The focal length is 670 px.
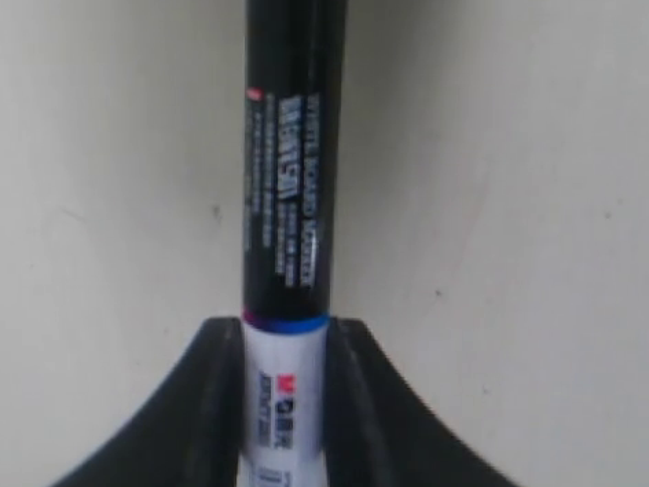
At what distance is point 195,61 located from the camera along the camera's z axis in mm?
127

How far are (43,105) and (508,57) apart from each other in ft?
0.31

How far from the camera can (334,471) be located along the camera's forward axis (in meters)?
0.10

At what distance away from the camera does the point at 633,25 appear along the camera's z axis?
0.11 m

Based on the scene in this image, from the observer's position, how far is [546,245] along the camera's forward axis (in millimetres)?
128

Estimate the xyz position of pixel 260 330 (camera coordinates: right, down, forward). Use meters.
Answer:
(-0.010, 0.013, 0.101)

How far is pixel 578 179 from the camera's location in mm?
121

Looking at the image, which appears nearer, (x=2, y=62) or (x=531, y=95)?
(x=531, y=95)

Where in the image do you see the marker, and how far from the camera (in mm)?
(289, 205), 94 mm

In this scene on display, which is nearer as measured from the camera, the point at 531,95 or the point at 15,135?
the point at 531,95

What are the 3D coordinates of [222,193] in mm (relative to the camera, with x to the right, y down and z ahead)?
(-21, -10, 139)

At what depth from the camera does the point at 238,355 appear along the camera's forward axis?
0.338 ft

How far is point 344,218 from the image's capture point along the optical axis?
13.5cm

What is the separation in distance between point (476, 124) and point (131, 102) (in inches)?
2.67

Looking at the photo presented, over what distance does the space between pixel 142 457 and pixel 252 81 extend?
0.05 m

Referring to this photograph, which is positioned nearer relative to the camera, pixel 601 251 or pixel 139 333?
pixel 601 251

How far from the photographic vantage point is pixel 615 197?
0.397 feet

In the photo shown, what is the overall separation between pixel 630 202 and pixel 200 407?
0.08 metres
